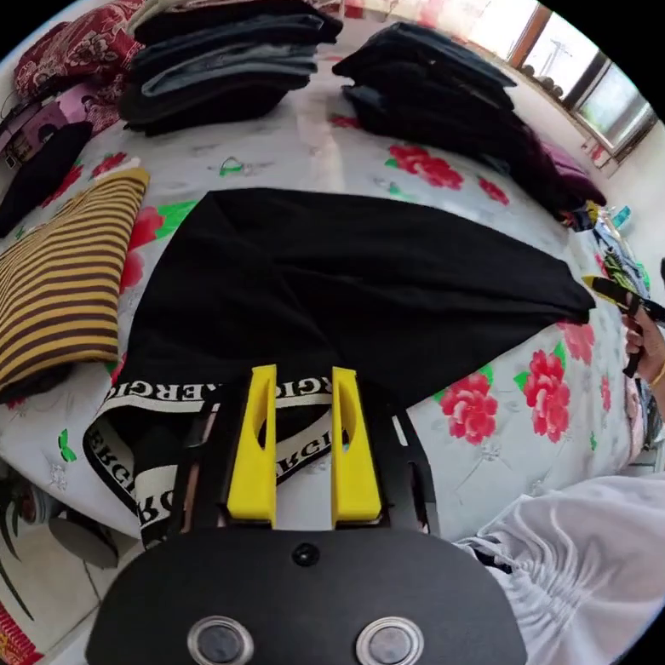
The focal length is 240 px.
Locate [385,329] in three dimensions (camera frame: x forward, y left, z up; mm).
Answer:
(263, -58, 5)

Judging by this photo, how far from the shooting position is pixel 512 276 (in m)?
0.338

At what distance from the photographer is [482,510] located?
0.219m

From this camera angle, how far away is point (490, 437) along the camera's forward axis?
0.255m

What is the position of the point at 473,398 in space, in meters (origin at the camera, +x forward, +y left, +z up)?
(0.268, -0.181, -0.078)

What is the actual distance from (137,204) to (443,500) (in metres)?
0.580

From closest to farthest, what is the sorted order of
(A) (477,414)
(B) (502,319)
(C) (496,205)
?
1. (A) (477,414)
2. (B) (502,319)
3. (C) (496,205)

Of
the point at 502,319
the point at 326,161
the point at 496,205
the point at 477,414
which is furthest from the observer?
the point at 496,205

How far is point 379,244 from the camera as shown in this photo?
0.293 meters

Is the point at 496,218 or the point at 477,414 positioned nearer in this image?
the point at 477,414

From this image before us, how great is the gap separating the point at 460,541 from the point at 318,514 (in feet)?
0.632

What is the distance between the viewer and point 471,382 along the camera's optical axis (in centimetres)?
27.5

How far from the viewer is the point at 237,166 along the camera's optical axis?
34.1 centimetres

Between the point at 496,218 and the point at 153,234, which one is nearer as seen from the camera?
the point at 153,234

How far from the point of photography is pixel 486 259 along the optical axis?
33.8 centimetres

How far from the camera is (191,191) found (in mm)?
308

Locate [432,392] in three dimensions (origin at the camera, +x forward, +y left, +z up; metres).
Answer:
(0.256, -0.116, -0.066)

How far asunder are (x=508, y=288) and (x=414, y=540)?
1.324 ft

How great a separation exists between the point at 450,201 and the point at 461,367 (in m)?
0.329

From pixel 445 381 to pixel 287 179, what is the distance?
0.373m

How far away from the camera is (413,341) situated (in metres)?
0.265

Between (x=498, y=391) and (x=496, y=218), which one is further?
(x=496, y=218)

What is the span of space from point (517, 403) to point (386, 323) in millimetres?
236
